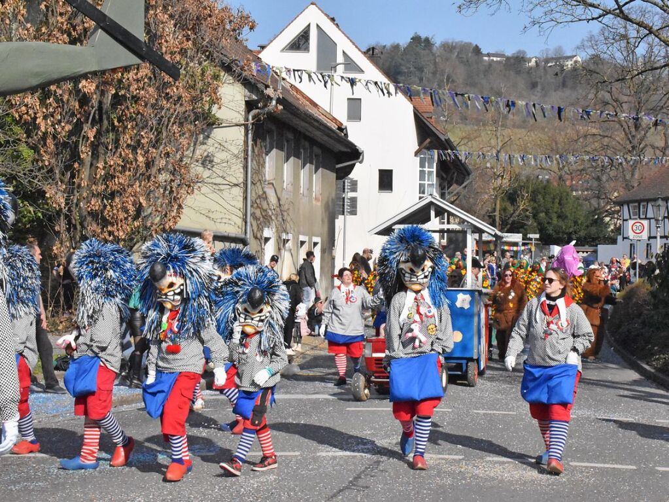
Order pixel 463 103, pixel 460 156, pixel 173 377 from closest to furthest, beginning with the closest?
pixel 173 377 < pixel 463 103 < pixel 460 156

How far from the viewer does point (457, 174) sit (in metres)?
62.3

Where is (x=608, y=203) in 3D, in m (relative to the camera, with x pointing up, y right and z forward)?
(3.25, 18.63, 68.81)

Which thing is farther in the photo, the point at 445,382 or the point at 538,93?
the point at 538,93

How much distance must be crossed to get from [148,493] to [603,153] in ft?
162

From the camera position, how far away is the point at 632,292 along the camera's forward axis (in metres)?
25.4

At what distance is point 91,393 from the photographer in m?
7.96

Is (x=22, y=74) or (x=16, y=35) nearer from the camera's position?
(x=22, y=74)

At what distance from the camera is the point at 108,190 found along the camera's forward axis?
18.9m

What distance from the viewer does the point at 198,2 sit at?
20.2m

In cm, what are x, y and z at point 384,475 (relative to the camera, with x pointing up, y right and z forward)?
(-176, 39, 796)

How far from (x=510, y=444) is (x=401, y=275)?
6.66 ft

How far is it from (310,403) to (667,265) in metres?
8.57

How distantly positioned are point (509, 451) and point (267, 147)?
18.7 meters

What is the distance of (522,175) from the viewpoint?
79.3 meters

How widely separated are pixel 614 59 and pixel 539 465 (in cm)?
1526

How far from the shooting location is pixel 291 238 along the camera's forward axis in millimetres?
30078

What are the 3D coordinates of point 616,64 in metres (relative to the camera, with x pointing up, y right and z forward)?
(3.99, 6.04, 21.69)

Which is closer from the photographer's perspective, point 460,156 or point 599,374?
point 599,374

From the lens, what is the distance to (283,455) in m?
8.70

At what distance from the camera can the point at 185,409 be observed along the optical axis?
762cm

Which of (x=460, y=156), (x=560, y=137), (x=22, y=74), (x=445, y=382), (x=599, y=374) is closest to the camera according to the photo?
(x=22, y=74)

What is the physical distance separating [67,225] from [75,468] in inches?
462
